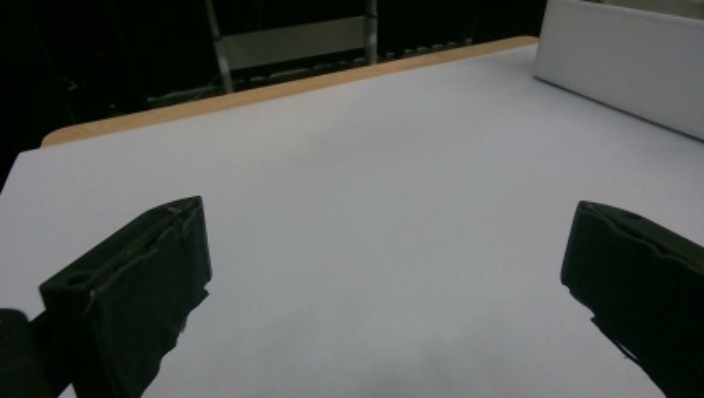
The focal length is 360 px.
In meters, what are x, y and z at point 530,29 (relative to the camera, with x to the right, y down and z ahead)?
(0.704, -0.675, 1.415)

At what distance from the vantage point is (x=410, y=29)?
2.42 m

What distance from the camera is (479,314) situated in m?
0.20

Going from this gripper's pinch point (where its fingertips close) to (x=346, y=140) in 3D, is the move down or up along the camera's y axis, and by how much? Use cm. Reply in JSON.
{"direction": "up", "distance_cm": 6.4}

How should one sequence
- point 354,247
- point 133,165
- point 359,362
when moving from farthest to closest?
1. point 133,165
2. point 354,247
3. point 359,362

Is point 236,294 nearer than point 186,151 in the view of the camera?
Yes

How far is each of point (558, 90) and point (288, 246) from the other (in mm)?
386

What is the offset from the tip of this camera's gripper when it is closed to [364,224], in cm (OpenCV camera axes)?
(-0.1, 1.0, 14.0)

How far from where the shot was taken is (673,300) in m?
0.06

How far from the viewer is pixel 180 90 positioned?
1.78m

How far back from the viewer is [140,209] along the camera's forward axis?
0.27 meters

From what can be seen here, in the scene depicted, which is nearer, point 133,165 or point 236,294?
point 236,294

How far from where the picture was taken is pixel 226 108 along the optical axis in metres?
0.44

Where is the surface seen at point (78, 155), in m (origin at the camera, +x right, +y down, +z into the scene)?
(-0.257, -0.042, 0.336)

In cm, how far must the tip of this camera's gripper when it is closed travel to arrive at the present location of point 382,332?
9.7

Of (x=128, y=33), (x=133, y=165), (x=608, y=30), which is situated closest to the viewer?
(x=133, y=165)

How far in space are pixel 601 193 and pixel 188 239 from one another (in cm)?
30.2

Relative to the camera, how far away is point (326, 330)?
0.621ft

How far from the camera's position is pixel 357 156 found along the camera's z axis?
323 mm

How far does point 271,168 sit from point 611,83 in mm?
363

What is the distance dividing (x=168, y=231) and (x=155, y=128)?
1.171ft

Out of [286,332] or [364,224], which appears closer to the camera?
[286,332]

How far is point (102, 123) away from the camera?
0.43 metres

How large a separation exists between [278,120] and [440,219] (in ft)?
0.71

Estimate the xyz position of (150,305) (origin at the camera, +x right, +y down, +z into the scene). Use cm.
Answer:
(-3.7, 2.0, 6.6)

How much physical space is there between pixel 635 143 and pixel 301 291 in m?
0.33

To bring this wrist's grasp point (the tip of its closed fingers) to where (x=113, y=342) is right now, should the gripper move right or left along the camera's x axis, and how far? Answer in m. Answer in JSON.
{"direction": "left", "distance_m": 0.048}
